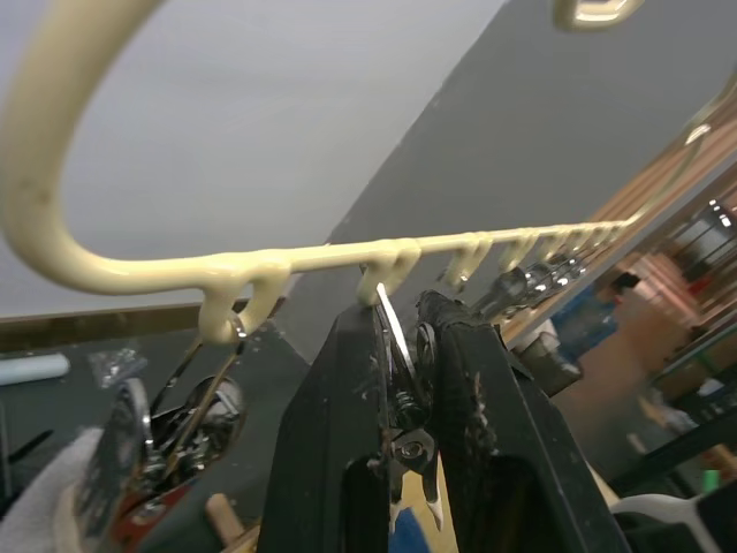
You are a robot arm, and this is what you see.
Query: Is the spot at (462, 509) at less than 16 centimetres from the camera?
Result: Yes
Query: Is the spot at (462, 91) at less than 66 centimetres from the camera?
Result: No
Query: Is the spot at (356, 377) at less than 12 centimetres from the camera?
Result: Yes
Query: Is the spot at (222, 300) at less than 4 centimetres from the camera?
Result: No
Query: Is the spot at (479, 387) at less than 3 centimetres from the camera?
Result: No
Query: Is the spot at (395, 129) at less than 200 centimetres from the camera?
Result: Yes
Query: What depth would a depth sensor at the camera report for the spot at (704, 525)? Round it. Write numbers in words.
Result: Sixteen centimetres
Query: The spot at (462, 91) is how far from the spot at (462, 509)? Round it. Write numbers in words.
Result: Ninety-nine centimetres
